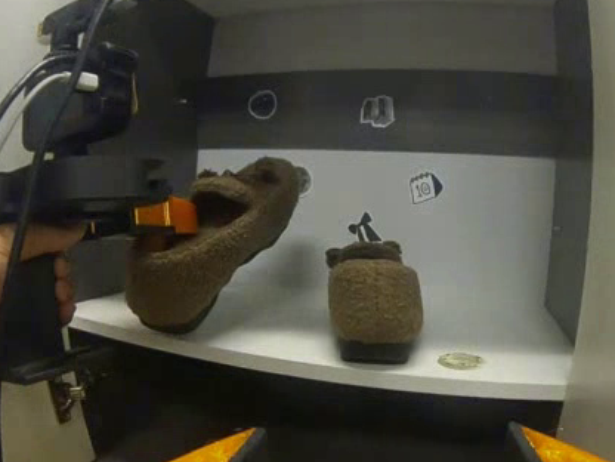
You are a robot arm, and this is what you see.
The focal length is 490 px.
the spot at pixel x=272, y=101 range from camera	643 millimeters.
the spot at pixel x=393, y=345 vs the spot at pixel x=297, y=46 nearer	The spot at pixel x=393, y=345.
the spot at pixel x=127, y=154 distance to camera	539 millimeters.
more distant: the spot at pixel x=408, y=362 or the spot at pixel x=475, y=280	The spot at pixel x=475, y=280.
the spot at pixel x=179, y=431 depth	520 millimeters.
